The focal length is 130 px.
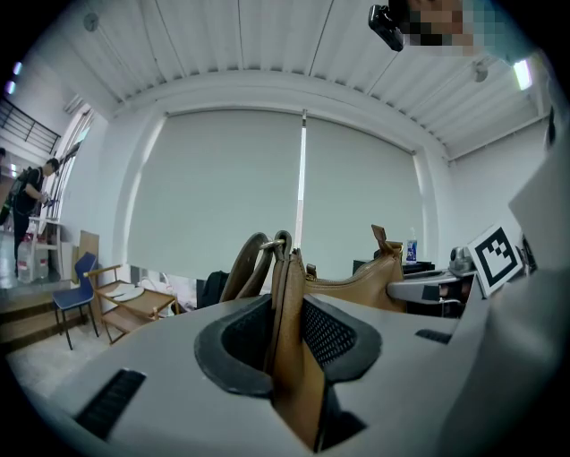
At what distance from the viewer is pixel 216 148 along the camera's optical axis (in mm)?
1113

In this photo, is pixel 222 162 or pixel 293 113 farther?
pixel 293 113

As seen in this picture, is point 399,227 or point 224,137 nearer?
point 224,137

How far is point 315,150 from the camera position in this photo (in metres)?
1.225

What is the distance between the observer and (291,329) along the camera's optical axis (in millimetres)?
87

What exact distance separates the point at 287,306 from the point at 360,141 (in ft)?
6.141

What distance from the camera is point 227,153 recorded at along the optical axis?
1.123 meters

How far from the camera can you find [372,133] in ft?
4.332

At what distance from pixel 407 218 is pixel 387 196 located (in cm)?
41.5

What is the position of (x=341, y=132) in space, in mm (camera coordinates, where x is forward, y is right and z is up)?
(1292, 649, 1111)

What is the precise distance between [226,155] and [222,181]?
0.271 meters

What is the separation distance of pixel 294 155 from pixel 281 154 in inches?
5.07

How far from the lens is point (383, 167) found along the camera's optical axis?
52.44 inches

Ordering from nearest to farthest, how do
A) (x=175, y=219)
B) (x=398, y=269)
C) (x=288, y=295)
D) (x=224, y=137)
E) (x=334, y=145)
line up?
(x=288, y=295) → (x=398, y=269) → (x=175, y=219) → (x=224, y=137) → (x=334, y=145)

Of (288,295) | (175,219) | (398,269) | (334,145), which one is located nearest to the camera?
(288,295)

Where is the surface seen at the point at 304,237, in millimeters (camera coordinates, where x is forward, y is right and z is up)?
(1136, 167, -80)

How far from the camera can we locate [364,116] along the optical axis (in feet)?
3.871

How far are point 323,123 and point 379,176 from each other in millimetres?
887

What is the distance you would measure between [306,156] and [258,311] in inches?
54.06

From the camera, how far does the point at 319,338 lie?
0.238ft

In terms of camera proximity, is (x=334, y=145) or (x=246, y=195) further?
(x=334, y=145)

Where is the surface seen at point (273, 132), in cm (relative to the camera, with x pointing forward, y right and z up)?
(119.3, -11.9, 97.6)

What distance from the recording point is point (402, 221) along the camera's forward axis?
4.283 feet
